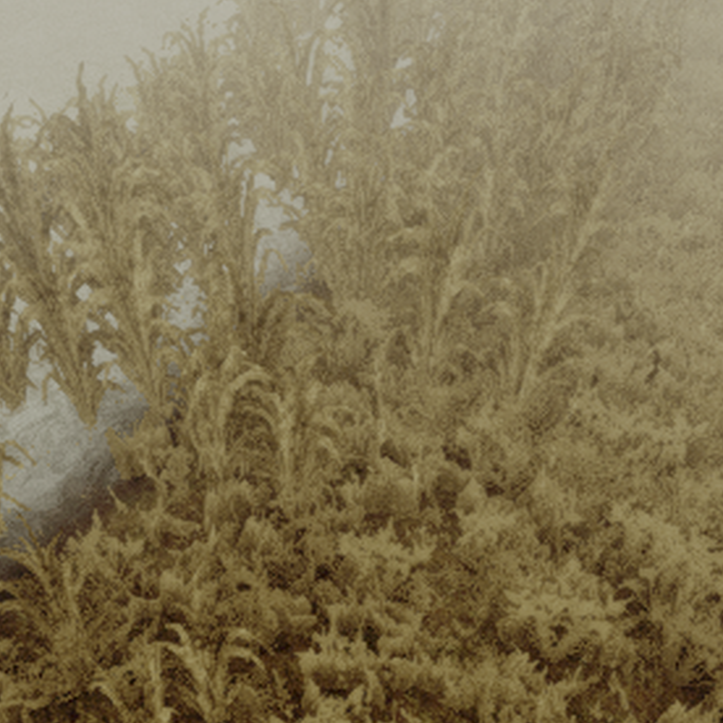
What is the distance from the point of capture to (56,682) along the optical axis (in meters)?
4.48

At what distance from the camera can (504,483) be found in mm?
6056

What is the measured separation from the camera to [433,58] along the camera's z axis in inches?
309

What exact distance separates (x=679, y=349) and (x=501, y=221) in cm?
188

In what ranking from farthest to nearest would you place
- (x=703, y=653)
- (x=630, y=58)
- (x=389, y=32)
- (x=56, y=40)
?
(x=56, y=40) > (x=389, y=32) > (x=630, y=58) > (x=703, y=653)

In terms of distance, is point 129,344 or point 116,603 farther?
point 129,344

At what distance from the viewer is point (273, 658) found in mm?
5005

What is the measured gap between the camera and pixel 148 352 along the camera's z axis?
6170mm

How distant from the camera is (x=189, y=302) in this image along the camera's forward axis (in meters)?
7.98

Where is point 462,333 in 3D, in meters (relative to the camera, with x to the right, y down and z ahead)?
(0.76, -0.20, 7.03)

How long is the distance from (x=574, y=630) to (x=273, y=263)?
15.8 ft

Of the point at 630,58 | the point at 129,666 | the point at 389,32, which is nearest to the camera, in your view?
the point at 129,666

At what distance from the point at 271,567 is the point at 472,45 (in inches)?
269

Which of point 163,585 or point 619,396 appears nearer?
point 163,585

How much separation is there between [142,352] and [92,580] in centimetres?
191

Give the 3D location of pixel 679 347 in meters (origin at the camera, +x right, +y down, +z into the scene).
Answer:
(2.35, -0.08, 6.85)

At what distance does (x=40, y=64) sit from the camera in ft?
44.4

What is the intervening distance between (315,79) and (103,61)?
618cm

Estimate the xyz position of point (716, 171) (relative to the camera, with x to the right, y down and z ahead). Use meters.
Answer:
(3.75, -2.03, 9.99)

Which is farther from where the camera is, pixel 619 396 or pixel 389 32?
pixel 389 32

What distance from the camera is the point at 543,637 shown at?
4.96m

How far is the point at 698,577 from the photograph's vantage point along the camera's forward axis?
5.20 m

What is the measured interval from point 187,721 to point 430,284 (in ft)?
11.1
